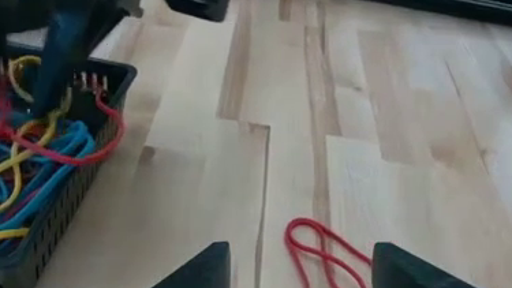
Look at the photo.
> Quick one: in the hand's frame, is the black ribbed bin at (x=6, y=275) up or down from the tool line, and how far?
Down 4.4 cm
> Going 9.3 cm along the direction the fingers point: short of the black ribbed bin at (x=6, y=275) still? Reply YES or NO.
NO
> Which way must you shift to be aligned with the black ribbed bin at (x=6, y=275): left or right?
Left
